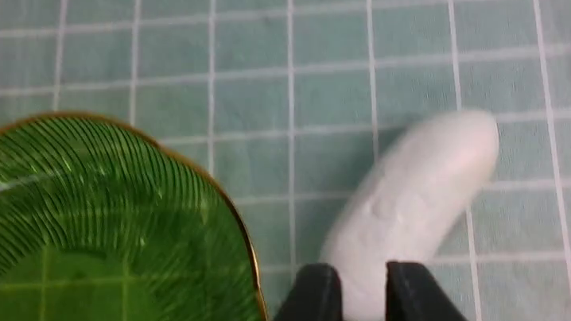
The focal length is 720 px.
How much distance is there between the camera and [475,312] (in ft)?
1.193

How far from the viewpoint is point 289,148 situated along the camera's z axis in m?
0.401

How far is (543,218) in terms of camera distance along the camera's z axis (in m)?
0.365

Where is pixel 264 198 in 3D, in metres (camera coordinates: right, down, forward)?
(-0.011, 0.021, 0.398)

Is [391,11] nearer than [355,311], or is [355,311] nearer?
[355,311]

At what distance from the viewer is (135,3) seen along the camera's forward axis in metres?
0.440

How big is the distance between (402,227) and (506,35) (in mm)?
135

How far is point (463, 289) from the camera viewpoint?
36.7cm

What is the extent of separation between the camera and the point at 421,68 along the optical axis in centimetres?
39.5

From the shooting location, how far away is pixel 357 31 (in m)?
0.407

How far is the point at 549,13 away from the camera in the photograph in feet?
1.266

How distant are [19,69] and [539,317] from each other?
328 millimetres

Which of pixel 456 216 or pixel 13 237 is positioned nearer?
pixel 456 216

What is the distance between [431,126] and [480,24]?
84mm

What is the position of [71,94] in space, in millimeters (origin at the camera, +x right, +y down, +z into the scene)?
(-125, -39, 435)

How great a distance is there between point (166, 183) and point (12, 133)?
86 mm

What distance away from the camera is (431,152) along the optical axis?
1.101ft

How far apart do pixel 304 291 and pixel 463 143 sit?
243mm

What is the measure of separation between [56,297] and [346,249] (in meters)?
0.175

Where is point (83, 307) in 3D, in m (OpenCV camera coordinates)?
(-0.109, 0.080, 0.407)
